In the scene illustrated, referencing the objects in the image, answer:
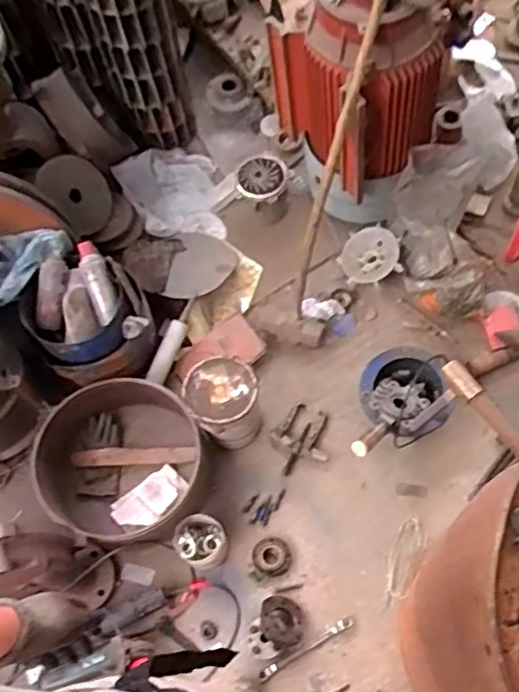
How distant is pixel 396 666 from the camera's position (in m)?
1.413

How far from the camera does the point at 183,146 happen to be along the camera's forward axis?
2232mm

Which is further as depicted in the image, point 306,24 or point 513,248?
point 513,248

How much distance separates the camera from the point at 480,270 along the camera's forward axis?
184.1 centimetres

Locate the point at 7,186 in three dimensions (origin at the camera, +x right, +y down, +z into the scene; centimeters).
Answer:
(-62.4, -37.1, 178.5)

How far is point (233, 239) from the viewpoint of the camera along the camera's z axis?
2.094 meters

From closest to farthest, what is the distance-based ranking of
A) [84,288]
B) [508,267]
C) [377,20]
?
[377,20], [84,288], [508,267]

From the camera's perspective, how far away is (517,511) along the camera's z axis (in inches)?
26.65

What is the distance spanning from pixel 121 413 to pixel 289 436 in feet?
1.569

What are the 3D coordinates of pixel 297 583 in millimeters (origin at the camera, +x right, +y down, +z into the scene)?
(98, 614, 1534)

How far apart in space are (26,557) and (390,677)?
0.889 metres

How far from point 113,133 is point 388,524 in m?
1.379

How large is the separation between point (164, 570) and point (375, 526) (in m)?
0.566

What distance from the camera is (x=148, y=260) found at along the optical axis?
1.935 meters

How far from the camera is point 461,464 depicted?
1.573m

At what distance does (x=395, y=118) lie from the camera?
5.387 feet

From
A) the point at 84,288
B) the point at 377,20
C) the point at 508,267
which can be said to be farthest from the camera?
the point at 508,267

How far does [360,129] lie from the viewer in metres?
1.573

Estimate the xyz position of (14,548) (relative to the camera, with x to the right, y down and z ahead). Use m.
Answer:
(-0.503, 0.426, 1.295)

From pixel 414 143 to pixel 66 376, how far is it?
109.4 centimetres

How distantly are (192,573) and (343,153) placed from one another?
43.37 inches

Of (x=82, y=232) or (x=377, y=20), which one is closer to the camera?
(x=377, y=20)

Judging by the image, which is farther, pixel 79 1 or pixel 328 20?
pixel 79 1
